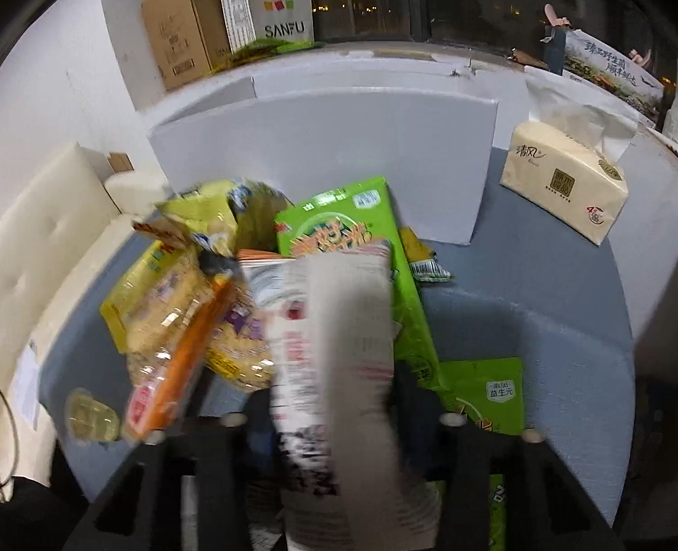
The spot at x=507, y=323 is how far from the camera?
about 16 centimetres

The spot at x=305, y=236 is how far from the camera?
about 17 centimetres

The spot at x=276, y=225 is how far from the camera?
about 18 centimetres

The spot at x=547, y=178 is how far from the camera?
about 20 centimetres

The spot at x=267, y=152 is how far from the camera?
about 19 centimetres

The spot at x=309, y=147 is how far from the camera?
about 18 centimetres

